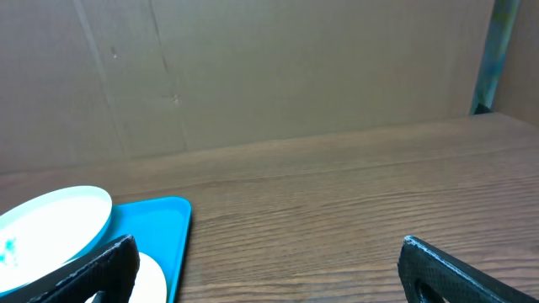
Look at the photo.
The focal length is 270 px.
What is the depth gap between the gripper fingertips and the turquoise tray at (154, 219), along the approach direction only?
1: 13.0 centimetres 2: 26.5 centimetres 3: 18.6 centimetres 4: 9.1 centimetres
2
The turquoise tray sideways from the fingers: how far?
1: left 17.5 centimetres 2: right 17.5 centimetres
1
